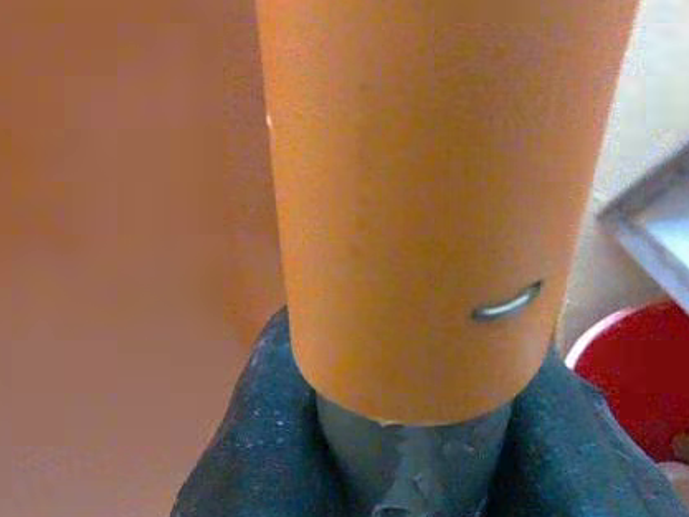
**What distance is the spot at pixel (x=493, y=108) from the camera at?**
about 5 cm

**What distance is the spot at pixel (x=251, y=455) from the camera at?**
about 6 cm

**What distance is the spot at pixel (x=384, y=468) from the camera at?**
about 6 cm

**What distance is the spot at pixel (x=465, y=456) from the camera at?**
about 6 cm

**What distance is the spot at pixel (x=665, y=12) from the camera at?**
about 57 cm

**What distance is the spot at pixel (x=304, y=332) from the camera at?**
about 6 cm

